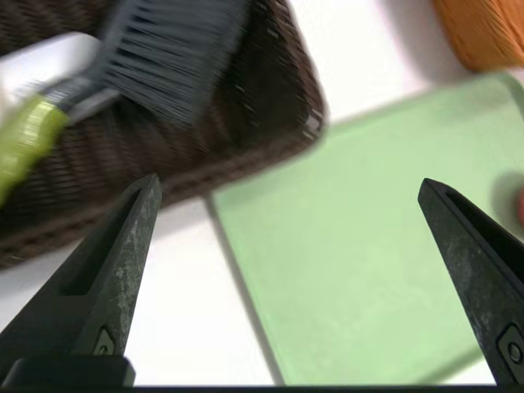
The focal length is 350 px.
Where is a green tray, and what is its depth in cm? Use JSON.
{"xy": [333, 247], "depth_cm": 34.2}
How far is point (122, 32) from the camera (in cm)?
21.9
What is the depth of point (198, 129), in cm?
32.5
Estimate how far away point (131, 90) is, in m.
0.227
